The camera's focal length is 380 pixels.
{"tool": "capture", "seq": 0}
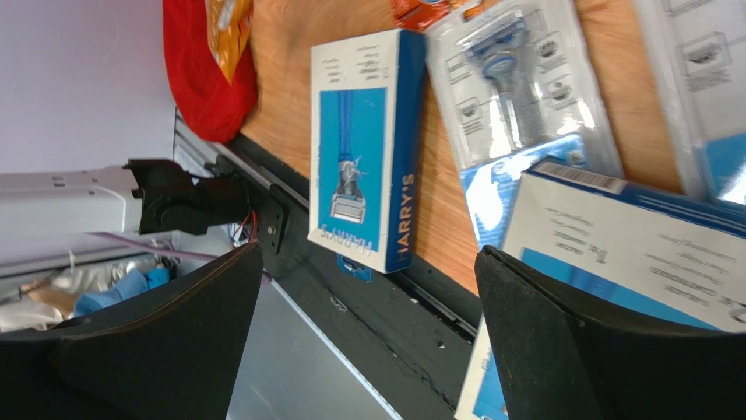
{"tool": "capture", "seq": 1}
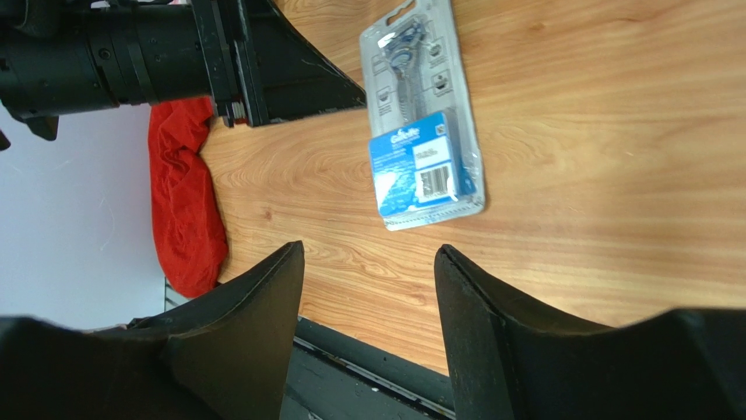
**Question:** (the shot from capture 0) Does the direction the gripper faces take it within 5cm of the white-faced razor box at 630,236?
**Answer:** nope

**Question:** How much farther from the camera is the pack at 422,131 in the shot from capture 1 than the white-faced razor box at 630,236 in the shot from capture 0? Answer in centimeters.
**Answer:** 12.7cm

